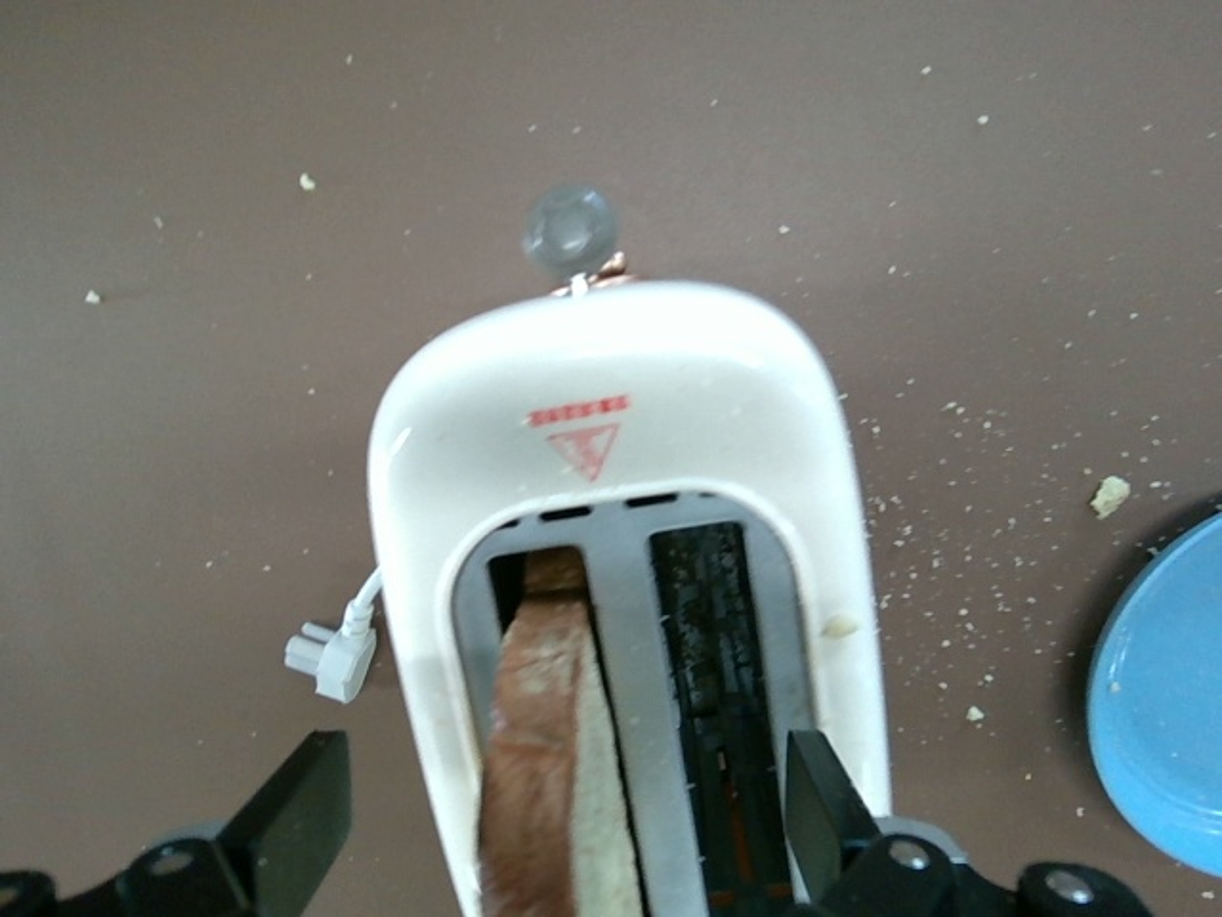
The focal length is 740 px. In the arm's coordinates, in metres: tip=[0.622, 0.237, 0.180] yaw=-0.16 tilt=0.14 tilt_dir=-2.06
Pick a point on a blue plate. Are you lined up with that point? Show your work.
Blue plate: at (1156, 673)
Where the gripper would land: (571, 746)
Gap right in the image ≈ 0.257 m
Gap up in the image ≈ -0.082 m, ignoring height (the point only appears above the landing spot because of the viewpoint)
Image right, in the arm's axes = (cos(yaw), sin(yaw)) = (cos(-0.16), sin(-0.16)) = (0.987, -0.159)
Image up, in the arm's axes = (-sin(yaw), cos(yaw)) = (0.159, 0.987)
Move = gap right × image right + gap up × image up = 0.257 × (0.987, -0.159) + (-0.082) × (0.159, 0.987) = (0.241, -0.122) m
New position = tip + move = (0.622, 0.237) + (0.241, -0.122) = (0.863, 0.115) m
Length of the move = √(0.241² + (-0.122)²) = 0.270 m
Lined up (within 0.02 m)? 0.270 ≥ 0.02, so no
